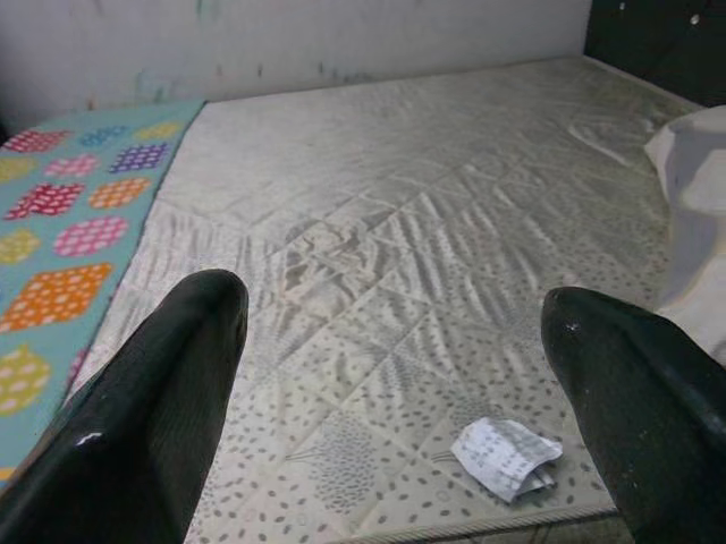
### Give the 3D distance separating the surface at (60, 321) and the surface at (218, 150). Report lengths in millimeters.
581

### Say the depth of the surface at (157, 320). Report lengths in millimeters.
76

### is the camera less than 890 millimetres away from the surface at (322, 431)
yes

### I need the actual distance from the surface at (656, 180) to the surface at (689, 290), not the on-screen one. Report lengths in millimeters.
436

